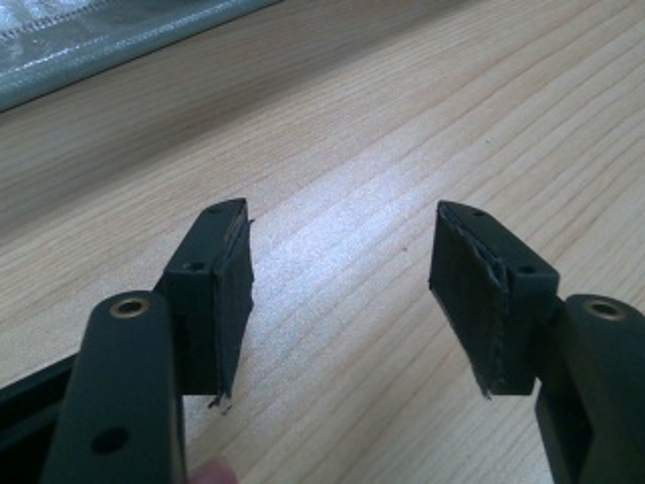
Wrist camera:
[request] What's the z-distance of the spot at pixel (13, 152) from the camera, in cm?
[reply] Depth: 13.4 cm.
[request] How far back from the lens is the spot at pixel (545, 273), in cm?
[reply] It's roughly 7.4 cm from the lens.
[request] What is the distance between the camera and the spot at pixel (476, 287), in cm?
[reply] Its depth is about 8.6 cm.
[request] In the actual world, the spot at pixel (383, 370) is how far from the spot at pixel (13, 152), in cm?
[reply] Best guess: 13.2 cm.
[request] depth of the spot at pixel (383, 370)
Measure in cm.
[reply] Looks like 12.6 cm.
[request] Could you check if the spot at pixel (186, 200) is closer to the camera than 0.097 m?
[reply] nope
